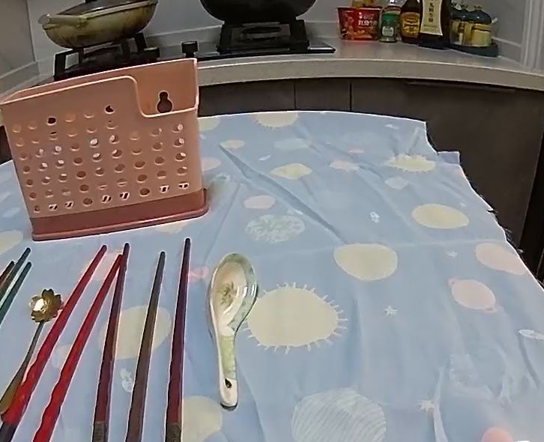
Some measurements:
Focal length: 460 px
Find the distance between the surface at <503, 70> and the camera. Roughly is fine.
95 cm

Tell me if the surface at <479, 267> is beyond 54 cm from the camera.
no

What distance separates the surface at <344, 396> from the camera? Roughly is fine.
24 cm

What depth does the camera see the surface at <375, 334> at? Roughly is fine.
28 cm

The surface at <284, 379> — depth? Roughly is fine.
25 cm

